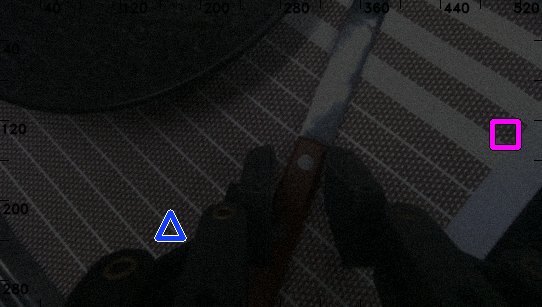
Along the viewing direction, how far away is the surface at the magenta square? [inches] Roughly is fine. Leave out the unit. 4
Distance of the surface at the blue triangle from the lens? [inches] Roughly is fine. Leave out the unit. 5
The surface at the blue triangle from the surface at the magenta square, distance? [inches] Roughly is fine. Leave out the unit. 6
